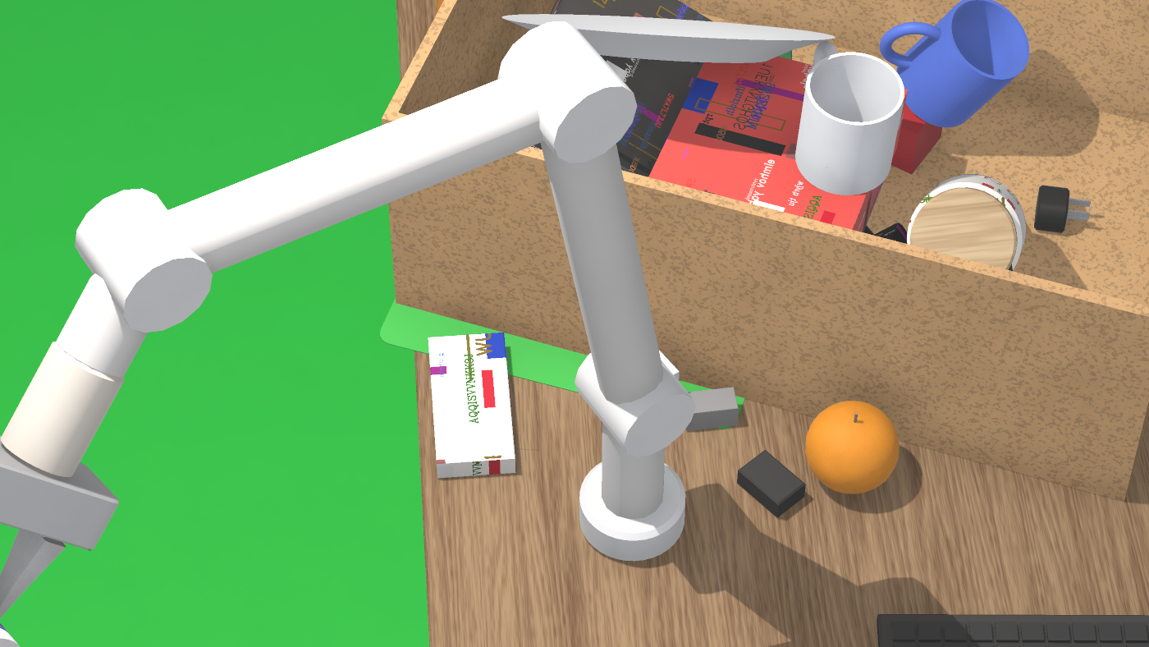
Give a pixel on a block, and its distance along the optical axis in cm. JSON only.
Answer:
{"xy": [714, 409], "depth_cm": 231.5}

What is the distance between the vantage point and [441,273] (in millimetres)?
2362

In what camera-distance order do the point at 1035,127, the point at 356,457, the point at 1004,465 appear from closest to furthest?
the point at 1004,465
the point at 1035,127
the point at 356,457

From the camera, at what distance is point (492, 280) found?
2345mm

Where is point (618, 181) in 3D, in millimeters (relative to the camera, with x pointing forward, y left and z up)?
(1926, -28, 92)

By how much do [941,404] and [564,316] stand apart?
1.003 ft

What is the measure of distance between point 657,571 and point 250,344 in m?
1.096

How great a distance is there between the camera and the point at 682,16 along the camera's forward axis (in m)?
2.503

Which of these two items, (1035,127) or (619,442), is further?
(1035,127)

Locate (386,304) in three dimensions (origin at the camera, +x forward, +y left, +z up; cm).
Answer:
(328.5, 20.8, 2.1)

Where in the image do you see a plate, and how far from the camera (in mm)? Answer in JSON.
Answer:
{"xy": [679, 44], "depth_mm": 2222}

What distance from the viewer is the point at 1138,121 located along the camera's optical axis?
8.302ft

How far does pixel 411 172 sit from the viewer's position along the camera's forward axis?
1836 millimetres

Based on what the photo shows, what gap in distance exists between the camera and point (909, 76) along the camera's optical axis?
2.446 metres

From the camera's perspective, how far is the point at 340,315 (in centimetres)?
327.5

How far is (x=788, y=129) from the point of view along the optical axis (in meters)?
2.356

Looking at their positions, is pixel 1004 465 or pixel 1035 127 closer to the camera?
pixel 1004 465

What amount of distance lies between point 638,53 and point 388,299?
108.4 cm
